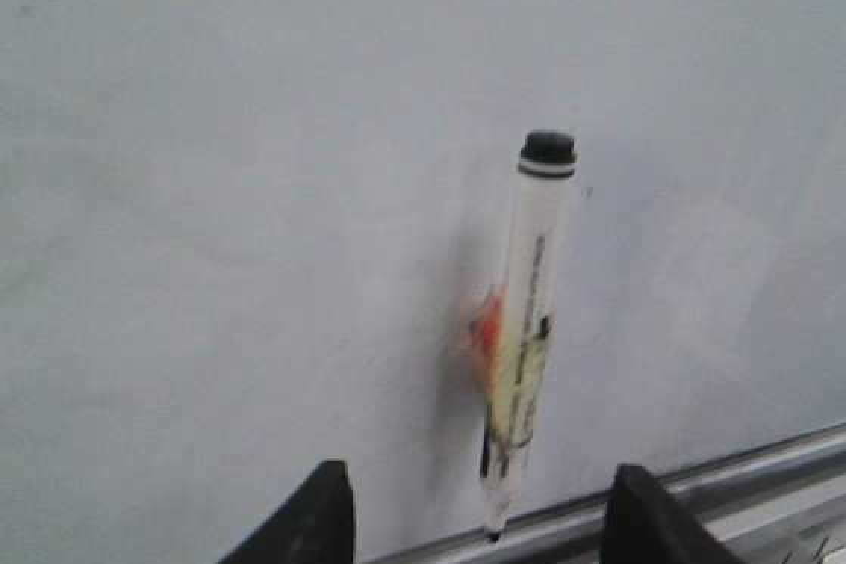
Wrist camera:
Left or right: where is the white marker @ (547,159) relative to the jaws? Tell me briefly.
Right for the white marker @ (547,159).
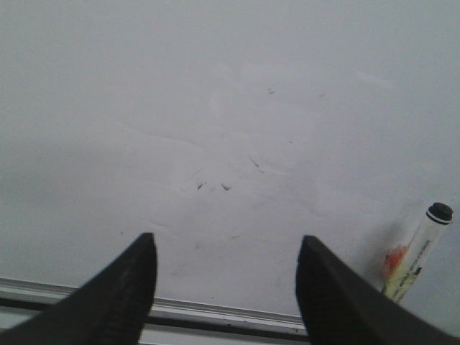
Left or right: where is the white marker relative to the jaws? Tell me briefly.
Right for the white marker.
